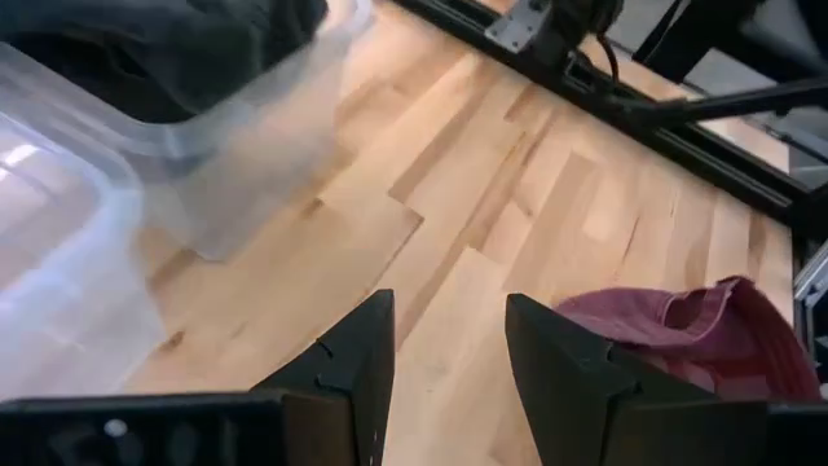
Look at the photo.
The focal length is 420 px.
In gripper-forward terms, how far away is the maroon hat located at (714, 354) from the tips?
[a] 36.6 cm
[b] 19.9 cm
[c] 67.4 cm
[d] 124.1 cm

b

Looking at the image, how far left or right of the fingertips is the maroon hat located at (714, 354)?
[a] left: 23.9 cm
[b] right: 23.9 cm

b

